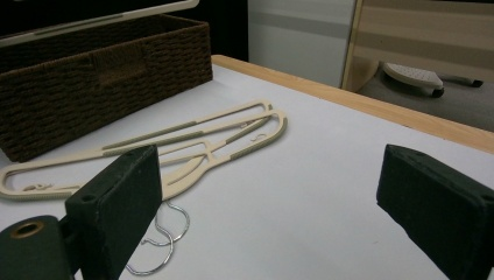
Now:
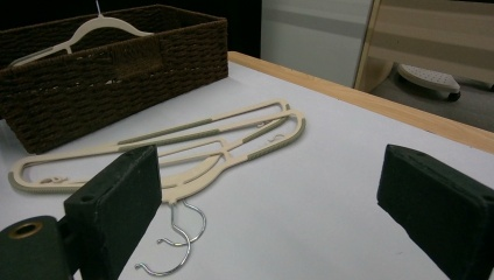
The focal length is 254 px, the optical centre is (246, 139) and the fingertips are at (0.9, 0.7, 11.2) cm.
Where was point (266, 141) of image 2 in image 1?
[248, 141]
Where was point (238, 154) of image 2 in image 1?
[221, 155]
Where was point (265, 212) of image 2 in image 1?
[247, 210]
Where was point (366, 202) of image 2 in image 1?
[354, 198]
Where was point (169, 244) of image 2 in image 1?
[152, 244]
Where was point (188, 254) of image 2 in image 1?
[171, 253]
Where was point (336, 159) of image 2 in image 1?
[316, 156]
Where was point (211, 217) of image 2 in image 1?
[195, 216]
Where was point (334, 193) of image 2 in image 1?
[316, 188]
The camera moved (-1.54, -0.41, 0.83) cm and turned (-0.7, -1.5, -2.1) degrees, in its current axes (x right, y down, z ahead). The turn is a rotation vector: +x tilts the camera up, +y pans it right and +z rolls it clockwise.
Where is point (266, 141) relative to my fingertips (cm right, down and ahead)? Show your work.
Match in image 1: (248, 141)
Lens distortion: small
With the camera's turn undone = (248, 141) rotated by (0.7, 1.5, 2.1) degrees = (255, 138)
Disparity in x = 255 - 266 = -11 px
Pixels from centre = 255 - 246 = 9 px
Depth = (focal length × move right - pixels from centre × move ahead) / disparity = (254 × (-1.54) - 9 × 0.83) / (-11) = (-391.16 - 7.47) / (-11) = -398.63 / (-11) = 36.2 cm
Right of the camera = (x - centre x) × depth / focal length = (266 - 246) × 36.2 / 254 = 2.9 cm
Down from the camera = (y - centre y) × depth / focal length = (141 - 139) × 36.2 / 254 = 0.3 cm
From the fingertips = (right, down, depth) - fingertips = (2.9, 0.3, 36.2) - (0.9, 0.7, 11.2) = (2.0, -0.4, 25.0) cm
If I closed now, would that point be between the fingertips? no
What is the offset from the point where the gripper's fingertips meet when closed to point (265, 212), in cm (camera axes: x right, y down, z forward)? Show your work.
Match in image 1: (247, 210)
Lens distortion: small
With the camera's turn undone = (247, 210) rotated by (0.7, 1.5, 2.1) degrees = (251, 207)
Disparity in x = 251 - 265 = -14 px
Pixels from centre = 251 - 246 = 5 px
Depth = (focal length × move right - pixels from centre × move ahead) / disparity = (254 × (-1.54) - 5 × 0.83) / (-14) = (-391.16 - 4.15) / (-14) = -395.31 / (-14) = 28.2 cm
Right of the camera = (x - centre x) × depth / focal length = (265 - 246) × 28.2 / 254 = 2.1 cm
Down from the camera = (y - centre y) × depth / focal length = (212 - 139) × 28.2 / 254 = 8.1 cm
From the fingertips = (right, down, depth) - fingertips = (2.1, 8.1, 28.2) - (0.9, 0.7, 11.2) = (1.2, 7.4, 17.0) cm
If I closed now, would that point be between the fingertips? no
